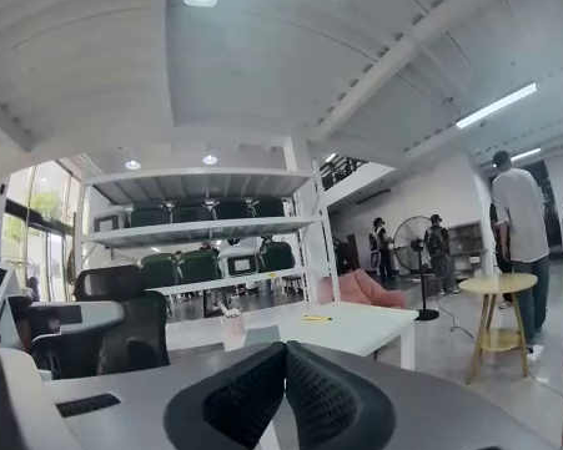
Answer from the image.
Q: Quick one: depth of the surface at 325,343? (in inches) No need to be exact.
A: Its depth is about 25 inches.
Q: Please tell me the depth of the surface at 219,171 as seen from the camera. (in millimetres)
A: It's roughly 1480 millimetres from the lens.
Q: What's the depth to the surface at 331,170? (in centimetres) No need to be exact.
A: Somewhere near 610 centimetres.
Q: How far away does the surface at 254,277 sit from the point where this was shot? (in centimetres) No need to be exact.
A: Approximately 137 centimetres.
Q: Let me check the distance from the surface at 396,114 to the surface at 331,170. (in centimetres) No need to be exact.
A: approx 368 centimetres
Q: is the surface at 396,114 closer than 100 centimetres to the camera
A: No
